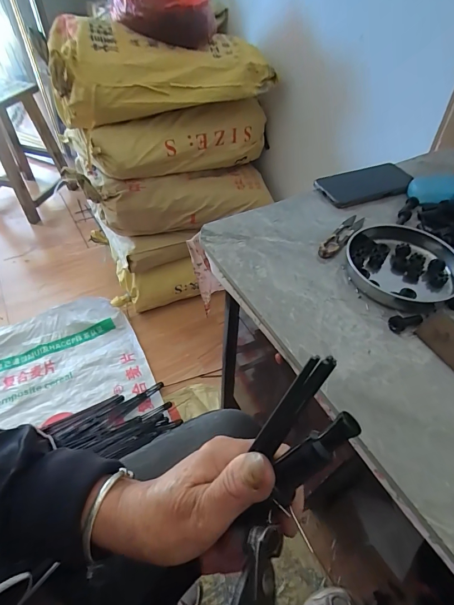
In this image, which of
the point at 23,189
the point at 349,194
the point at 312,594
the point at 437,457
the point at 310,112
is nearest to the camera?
the point at 437,457

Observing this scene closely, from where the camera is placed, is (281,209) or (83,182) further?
(83,182)

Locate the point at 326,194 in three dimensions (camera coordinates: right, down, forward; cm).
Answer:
(16.9, -18.3, 57.9)

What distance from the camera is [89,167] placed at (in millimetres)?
1159

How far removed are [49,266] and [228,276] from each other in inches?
60.08

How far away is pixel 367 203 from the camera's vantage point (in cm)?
57.2

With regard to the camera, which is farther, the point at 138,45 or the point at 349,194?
the point at 138,45

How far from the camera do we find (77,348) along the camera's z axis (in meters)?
1.296

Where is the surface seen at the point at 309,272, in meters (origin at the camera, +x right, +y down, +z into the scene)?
(0.110, -0.040, 0.455)

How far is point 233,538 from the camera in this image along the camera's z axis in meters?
0.207

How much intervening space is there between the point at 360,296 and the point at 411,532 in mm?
782

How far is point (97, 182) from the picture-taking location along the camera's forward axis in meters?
1.167

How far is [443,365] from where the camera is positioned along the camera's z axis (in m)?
0.366

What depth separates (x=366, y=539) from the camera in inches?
35.31

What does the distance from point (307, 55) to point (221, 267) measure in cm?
113.8

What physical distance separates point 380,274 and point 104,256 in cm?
142.5

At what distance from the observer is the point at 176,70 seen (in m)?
1.015

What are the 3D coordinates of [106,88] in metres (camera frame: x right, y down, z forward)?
(-0.331, -0.590, 0.941)

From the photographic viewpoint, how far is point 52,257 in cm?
173.3

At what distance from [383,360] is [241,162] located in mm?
1177

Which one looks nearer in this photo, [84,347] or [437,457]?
[437,457]

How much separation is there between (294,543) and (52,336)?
42.77 inches

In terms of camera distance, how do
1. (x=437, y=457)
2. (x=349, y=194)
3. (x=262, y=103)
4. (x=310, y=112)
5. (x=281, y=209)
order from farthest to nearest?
(x=310, y=112), (x=262, y=103), (x=349, y=194), (x=281, y=209), (x=437, y=457)
